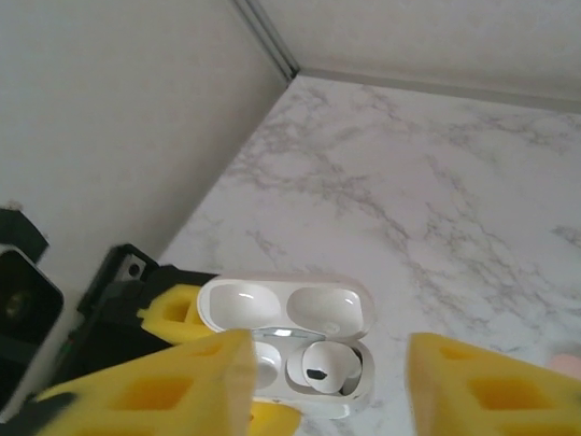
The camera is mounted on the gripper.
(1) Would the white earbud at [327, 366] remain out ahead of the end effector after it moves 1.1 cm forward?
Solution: yes
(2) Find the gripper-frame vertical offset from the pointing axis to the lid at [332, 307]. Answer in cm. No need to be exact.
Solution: down: 2
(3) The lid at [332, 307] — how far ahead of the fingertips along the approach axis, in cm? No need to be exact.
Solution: 4
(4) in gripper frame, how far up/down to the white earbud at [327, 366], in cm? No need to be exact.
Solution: down: 3
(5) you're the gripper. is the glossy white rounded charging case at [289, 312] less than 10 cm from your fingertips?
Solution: yes
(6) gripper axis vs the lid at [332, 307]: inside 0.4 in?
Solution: no
